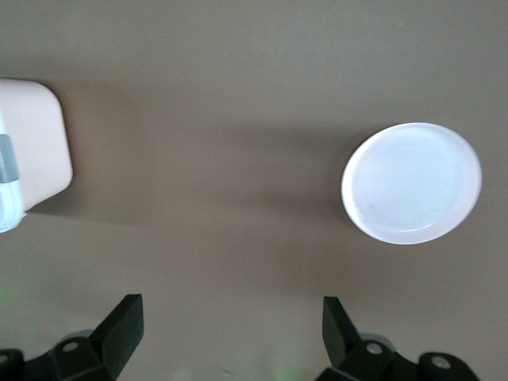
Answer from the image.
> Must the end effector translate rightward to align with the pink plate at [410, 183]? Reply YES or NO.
YES.
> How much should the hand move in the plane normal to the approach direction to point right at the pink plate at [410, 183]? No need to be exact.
Right by 24 cm, up by 4 cm.
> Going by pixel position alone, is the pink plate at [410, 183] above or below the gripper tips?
Above.
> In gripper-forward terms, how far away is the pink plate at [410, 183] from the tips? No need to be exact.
30 cm.
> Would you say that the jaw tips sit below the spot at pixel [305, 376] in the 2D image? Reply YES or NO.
NO.
